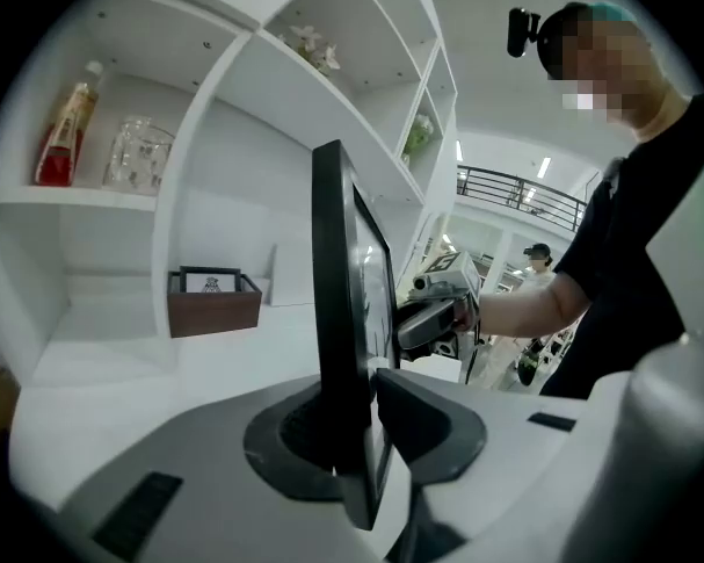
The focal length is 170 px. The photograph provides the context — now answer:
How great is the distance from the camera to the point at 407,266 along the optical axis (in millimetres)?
1426

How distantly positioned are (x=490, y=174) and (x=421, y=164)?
167.25 inches

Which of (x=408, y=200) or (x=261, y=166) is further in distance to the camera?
(x=408, y=200)

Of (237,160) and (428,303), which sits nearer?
(428,303)

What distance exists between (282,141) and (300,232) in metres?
0.287

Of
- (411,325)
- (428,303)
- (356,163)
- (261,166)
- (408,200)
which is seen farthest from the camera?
(408,200)

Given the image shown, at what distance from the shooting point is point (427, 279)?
25.0 centimetres

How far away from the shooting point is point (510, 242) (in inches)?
110.11

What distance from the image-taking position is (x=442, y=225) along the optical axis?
1.656 m

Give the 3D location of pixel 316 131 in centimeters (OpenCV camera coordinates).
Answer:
(-9.0, -36.7, 34.8)

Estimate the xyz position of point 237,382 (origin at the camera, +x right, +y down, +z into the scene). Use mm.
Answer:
(-194, 170, 241)

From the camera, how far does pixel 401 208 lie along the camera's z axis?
27.13 inches

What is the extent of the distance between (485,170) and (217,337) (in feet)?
16.708

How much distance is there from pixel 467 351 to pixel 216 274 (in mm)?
549

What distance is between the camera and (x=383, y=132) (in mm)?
403

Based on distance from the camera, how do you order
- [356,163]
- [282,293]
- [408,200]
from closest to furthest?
[356,163], [282,293], [408,200]

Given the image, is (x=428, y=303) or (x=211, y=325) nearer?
(x=428, y=303)

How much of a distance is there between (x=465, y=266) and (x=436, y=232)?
1.753 metres

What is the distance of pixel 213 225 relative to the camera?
36.2 centimetres

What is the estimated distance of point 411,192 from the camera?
0.553 meters

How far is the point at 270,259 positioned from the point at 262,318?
185mm

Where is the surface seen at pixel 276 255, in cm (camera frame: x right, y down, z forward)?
(-23.4, -7.9, 51.7)

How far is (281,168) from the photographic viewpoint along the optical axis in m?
0.431
